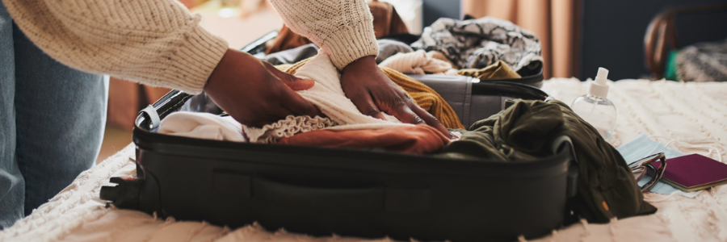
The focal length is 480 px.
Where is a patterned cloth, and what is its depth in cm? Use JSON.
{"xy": [482, 43], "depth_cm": 112.6}
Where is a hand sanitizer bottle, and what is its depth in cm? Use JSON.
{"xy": [597, 106], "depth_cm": 83.6}
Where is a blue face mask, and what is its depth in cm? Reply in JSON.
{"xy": [648, 150], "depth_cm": 74.0}
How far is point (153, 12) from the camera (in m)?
0.501
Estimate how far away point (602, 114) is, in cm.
83.3
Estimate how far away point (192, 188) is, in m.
0.516
